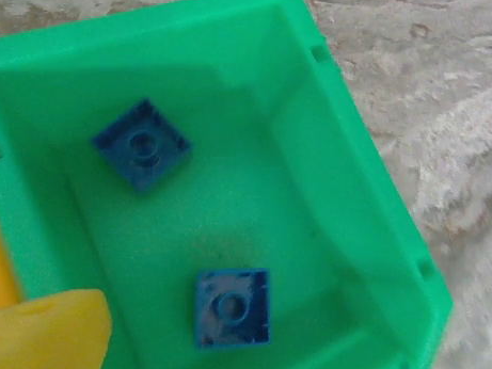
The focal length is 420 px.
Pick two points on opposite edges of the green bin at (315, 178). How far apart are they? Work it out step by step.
Real size: about 11.8 cm
Edge pixels: (21, 287), (375, 148)
Size in the image = sqrt((375 - 21)^2 + (287 - 148)^2) = 380 px
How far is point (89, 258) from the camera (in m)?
0.164
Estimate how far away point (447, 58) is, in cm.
27.8
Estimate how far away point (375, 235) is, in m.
0.163
